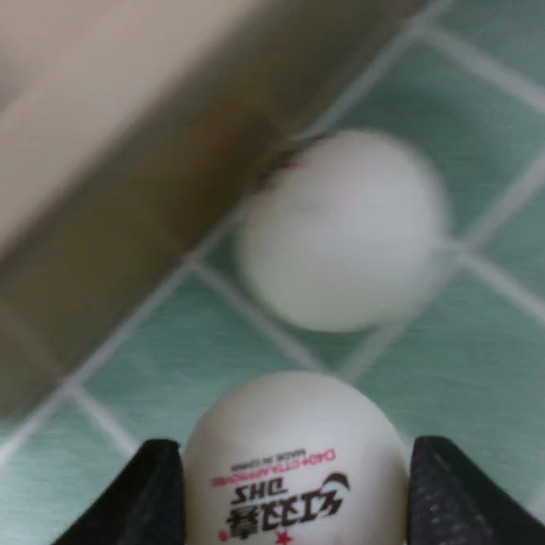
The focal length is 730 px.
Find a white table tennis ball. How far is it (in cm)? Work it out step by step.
Position in the image: (296, 462)
Endpoints: (185, 477), (408, 477)
Size in pixels = 408 - 185 = 223 px
Actual size ≈ 3.3 cm
Distance = focal length × actual size / size in pixels = 730 × 3.3 / 223 = 10.8 cm
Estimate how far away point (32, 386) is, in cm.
17.2
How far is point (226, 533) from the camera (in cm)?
10.3
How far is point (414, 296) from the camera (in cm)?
17.2
